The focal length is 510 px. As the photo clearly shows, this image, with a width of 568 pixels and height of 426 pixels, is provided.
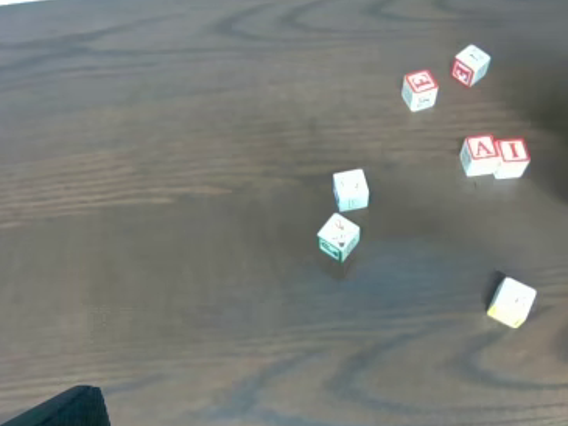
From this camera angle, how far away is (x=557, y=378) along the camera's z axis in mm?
421

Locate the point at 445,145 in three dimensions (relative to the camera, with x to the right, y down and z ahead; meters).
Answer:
(0.180, -0.075, 0.552)

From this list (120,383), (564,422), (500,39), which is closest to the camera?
(564,422)

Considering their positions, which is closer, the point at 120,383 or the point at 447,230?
the point at 120,383

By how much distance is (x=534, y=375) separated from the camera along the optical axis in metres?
0.424

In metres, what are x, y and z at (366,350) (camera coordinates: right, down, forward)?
(0.075, 0.125, 0.451)

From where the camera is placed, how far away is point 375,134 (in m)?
0.567

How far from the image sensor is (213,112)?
60.2cm

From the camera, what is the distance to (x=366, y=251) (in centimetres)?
49.9

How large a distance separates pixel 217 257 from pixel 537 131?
381mm

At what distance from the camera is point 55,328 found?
0.491 meters

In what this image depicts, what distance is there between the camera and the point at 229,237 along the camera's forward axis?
0.521 meters

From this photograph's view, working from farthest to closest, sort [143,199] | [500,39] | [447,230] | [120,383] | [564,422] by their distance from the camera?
[500,39] → [143,199] → [447,230] → [120,383] → [564,422]

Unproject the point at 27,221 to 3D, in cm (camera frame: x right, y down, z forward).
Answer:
(-26.5, 1.0, 55.2)

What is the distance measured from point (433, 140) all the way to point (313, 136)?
13.4 centimetres

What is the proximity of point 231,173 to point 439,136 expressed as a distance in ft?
0.772

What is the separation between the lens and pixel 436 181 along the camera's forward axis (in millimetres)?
530

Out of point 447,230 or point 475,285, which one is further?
point 447,230

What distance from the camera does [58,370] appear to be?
47.1 cm

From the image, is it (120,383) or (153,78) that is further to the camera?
(153,78)

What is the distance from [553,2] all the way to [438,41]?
0.178m

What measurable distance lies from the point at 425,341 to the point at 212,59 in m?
0.423

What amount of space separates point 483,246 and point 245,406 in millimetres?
274
